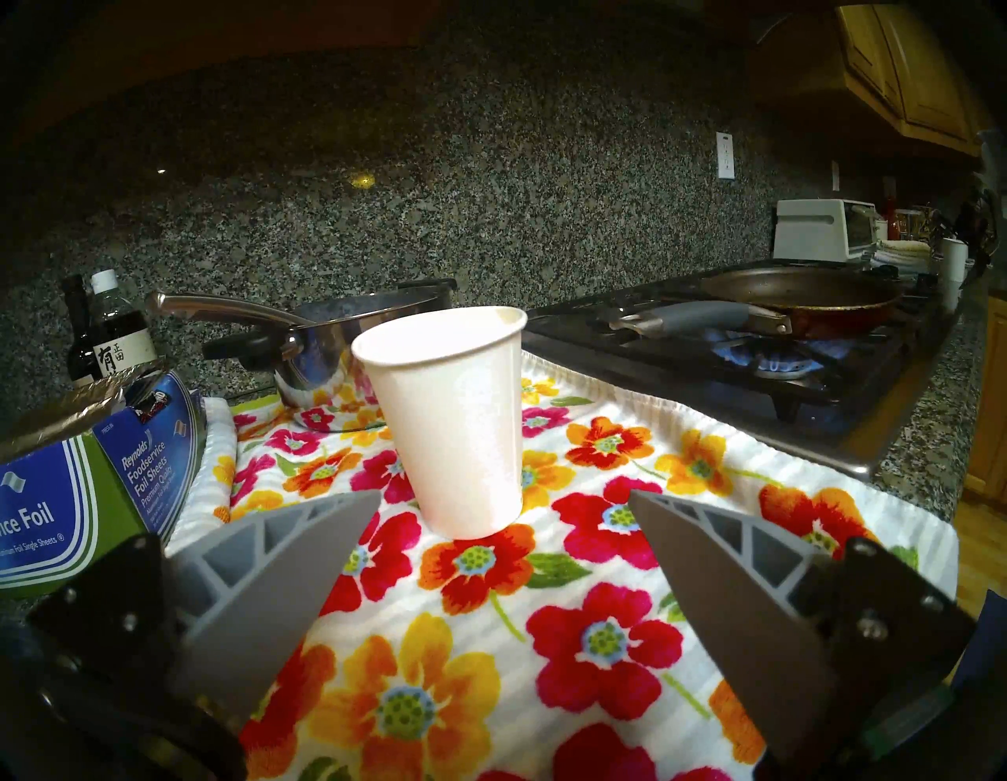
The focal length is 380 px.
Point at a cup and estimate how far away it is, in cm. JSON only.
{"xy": [442, 370], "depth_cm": 15.1}
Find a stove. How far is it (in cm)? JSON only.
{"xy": [830, 402], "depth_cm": 22.5}
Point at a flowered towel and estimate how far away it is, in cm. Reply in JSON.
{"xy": [536, 649], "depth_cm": 13.1}
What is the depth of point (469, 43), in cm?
52.4
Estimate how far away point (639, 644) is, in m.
0.126
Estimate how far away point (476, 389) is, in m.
0.160
